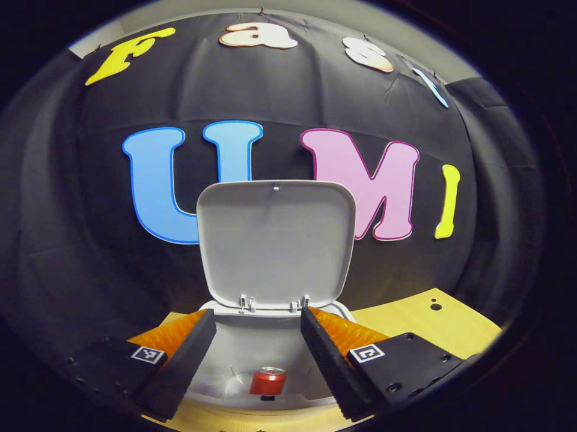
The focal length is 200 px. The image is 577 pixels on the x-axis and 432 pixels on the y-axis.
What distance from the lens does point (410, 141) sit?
440 mm

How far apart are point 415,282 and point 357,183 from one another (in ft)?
1.756

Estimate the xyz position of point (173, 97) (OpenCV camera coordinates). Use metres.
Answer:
(-0.252, -0.325, 0.306)

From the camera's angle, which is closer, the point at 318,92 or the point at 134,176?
the point at 134,176

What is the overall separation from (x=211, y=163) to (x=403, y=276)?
0.719 metres

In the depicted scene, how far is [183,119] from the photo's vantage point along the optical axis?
330 mm

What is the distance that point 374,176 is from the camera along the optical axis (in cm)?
44.4

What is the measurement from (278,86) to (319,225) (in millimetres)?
379

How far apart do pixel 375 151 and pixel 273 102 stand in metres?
0.279

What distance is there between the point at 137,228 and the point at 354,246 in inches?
22.24

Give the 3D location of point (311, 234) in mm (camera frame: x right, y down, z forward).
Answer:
(28, 26, 233)

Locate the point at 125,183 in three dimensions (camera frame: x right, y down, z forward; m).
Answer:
(-0.383, -0.096, 0.331)

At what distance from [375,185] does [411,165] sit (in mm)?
155

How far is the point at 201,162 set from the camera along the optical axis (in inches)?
14.41

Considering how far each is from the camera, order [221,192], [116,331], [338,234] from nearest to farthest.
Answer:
[221,192] < [338,234] < [116,331]

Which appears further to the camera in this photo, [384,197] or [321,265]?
[384,197]

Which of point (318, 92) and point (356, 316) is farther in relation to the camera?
point (356, 316)

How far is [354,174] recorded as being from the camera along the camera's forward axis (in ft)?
1.420

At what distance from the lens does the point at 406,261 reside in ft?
1.797

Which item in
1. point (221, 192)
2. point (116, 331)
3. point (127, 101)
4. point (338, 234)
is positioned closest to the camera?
point (221, 192)

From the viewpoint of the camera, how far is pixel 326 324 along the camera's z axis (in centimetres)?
10.5

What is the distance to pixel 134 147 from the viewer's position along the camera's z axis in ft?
1.016

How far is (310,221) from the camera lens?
229mm
